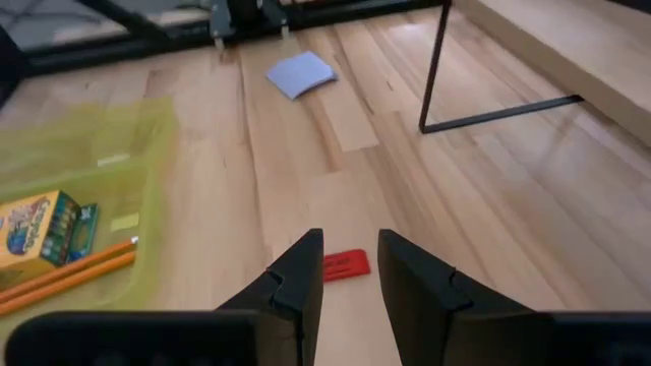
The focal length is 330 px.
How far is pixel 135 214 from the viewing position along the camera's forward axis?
311 mm

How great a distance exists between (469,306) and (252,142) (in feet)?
1.103

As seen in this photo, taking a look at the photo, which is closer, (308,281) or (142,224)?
(308,281)

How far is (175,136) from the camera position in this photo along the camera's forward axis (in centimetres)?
38.8

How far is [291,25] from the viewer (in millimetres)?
545

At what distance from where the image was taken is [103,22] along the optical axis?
2.017 feet

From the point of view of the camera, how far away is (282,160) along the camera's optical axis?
0.349m

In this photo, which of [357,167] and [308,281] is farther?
[357,167]

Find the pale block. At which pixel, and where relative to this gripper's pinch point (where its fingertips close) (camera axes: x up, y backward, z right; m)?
(301,74), offset (0.169, -0.337, -0.040)

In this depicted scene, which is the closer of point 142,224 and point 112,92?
point 142,224

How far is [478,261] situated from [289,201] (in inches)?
6.64

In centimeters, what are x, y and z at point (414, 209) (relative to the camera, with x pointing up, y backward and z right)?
(-2.1, -29.5, 8.1)

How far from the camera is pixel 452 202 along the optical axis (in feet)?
0.976

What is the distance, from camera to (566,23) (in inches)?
7.92

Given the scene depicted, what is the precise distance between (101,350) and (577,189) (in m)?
0.364

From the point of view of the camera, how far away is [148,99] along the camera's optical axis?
17.65 inches

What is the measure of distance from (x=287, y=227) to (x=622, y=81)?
23.8cm

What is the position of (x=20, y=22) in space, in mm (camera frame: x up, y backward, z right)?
(264, -531, -488)
